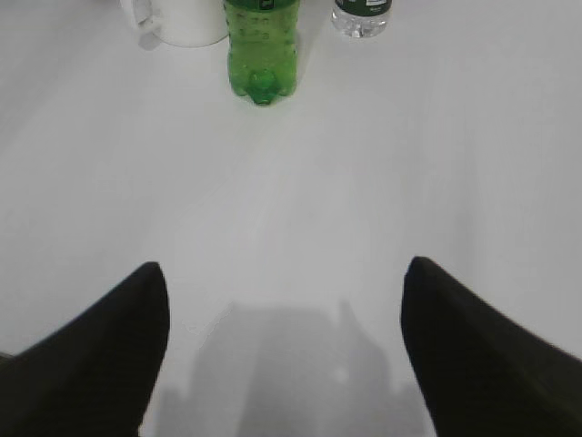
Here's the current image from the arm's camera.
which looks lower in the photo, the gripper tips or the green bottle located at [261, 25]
In the photo, the gripper tips appear lower than the green bottle located at [261, 25].
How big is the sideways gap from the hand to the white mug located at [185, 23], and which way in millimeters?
86 mm left, roughly.
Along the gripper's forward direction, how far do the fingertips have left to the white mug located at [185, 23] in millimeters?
Still 335 mm.
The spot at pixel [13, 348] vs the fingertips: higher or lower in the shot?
The spot at pixel [13, 348] is lower in the shot.
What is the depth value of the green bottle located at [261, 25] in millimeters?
It's roughly 325 mm from the lens.
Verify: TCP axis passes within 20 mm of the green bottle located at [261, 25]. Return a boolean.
false
